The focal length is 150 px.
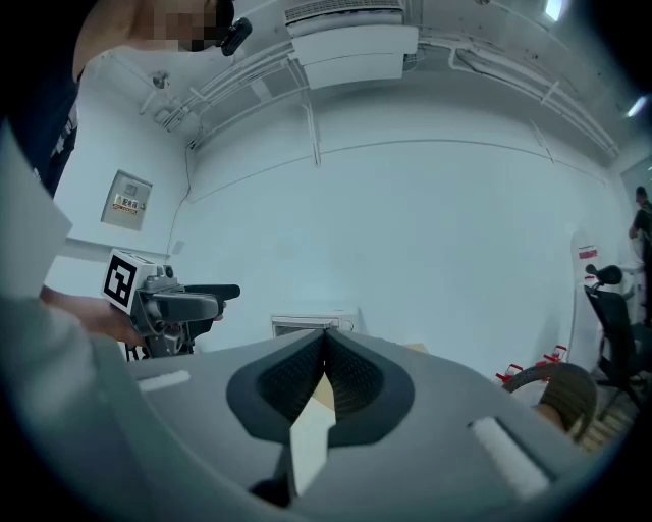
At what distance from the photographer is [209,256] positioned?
1275mm

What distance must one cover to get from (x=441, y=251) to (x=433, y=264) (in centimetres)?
10.1

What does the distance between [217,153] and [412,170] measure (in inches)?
84.45

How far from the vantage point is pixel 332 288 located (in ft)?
3.15

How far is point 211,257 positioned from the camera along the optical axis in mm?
1266

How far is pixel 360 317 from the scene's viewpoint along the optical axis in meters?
0.89

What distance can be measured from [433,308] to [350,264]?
0.58 m

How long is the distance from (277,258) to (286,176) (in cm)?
66.8

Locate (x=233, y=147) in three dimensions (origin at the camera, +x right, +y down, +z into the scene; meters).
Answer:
(-1.066, -1.251, 1.398)

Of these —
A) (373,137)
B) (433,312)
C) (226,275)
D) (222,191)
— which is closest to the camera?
(433,312)

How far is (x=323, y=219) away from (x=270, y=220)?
0.43 meters

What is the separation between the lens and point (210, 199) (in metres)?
1.39

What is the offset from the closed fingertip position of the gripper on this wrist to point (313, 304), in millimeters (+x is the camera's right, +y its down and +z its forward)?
(-78, 263, 869)

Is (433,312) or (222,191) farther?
(222,191)

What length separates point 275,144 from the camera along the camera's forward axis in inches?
48.93

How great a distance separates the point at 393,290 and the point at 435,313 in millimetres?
305

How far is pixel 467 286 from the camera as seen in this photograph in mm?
750

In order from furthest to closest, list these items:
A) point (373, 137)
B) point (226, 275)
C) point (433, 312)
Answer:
point (226, 275) → point (373, 137) → point (433, 312)

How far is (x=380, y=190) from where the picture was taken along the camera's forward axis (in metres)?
0.96

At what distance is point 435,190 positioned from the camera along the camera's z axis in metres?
0.87

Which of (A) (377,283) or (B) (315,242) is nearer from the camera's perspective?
(A) (377,283)

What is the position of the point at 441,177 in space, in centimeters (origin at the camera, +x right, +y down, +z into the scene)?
(80.7, -54.6, 86.0)

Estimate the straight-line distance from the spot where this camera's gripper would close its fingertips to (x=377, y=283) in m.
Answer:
0.86

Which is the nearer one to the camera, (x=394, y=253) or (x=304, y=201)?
(x=394, y=253)

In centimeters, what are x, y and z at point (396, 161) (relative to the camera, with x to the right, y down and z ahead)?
(50.8, -68.0, 95.3)

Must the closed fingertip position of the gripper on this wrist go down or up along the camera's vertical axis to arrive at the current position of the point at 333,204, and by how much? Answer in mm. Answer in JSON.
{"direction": "up", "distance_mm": 407}

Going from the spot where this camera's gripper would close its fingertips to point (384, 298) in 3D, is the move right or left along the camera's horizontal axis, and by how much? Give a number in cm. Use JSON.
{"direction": "right", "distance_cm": 35.8}
